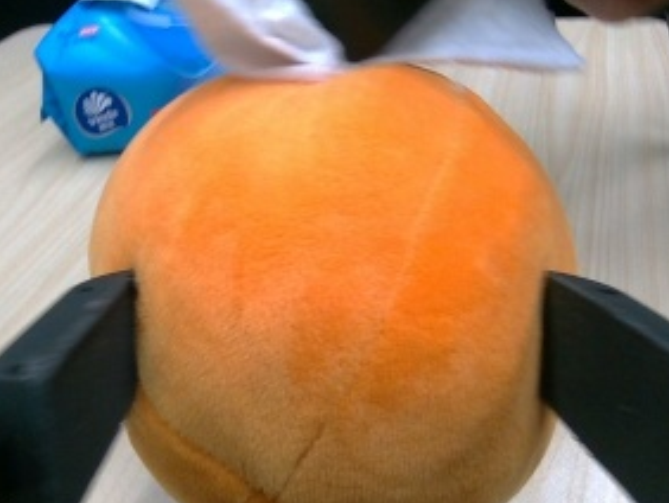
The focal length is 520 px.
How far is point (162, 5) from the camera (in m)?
0.302
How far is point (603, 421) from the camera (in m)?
0.074
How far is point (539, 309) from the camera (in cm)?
9.0
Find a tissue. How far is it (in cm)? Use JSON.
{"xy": [264, 22], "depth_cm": 9.8}
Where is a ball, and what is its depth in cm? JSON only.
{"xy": [323, 302], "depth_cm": 7.4}
